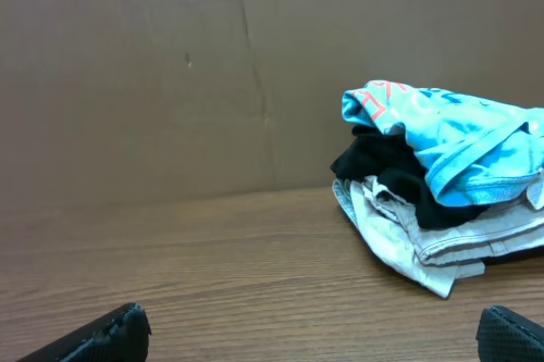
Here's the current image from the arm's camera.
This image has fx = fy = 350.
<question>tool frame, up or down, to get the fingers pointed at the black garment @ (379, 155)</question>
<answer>Down</answer>
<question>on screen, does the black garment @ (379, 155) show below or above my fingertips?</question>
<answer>Above</answer>
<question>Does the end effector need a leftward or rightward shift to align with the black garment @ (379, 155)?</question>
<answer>right</answer>
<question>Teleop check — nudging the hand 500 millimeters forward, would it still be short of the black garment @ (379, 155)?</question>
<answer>No</answer>
